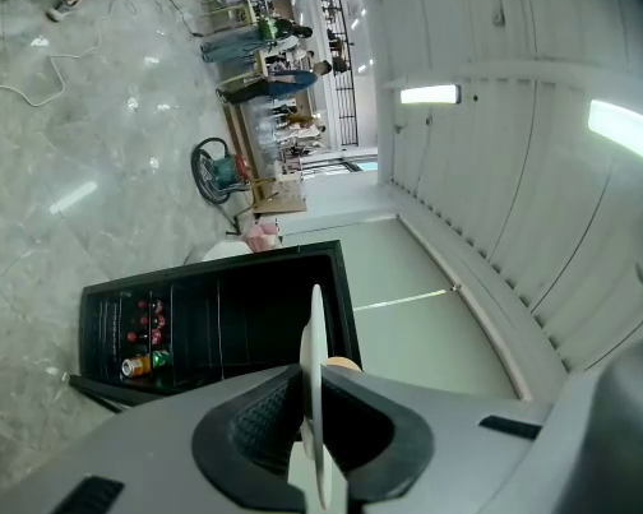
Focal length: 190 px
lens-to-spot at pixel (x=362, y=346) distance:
162 cm.
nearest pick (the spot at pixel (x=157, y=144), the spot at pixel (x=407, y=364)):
The spot at pixel (x=157, y=144).
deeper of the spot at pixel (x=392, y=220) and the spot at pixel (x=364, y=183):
The spot at pixel (x=364, y=183).
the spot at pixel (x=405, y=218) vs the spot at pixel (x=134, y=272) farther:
The spot at pixel (x=405, y=218).
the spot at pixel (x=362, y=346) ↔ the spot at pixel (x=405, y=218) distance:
216 cm.
